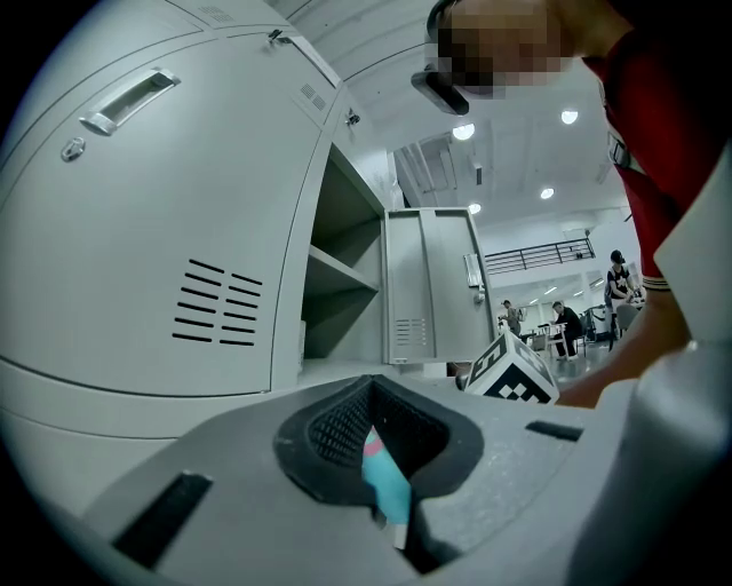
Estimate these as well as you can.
Between the surface at (482,338) and the surface at (496,218), the one lying at greater depth is the surface at (496,218).
The actual distance between the surface at (487,325) and the surface at (496,218) is close to 713 centimetres.
The surface at (479,386) has a depth from the camera of 12 centimetres.
The estimated depth of the surface at (487,325) from the camera is 36 centimetres.
The distance between the lens and the surface at (285,187) is 18 centimetres.
